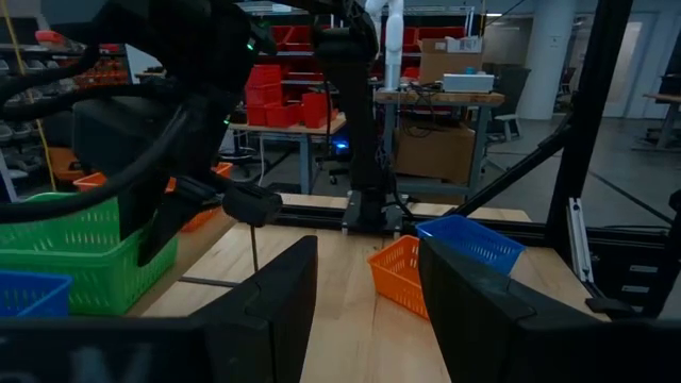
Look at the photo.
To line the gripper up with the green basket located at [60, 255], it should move 9 inches to the left and 3 inches down.
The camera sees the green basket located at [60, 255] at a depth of 10 inches.
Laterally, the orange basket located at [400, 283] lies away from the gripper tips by 3 inches to the right.
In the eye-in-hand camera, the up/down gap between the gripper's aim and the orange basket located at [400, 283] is 9 inches down.
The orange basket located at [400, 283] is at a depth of 19 inches.
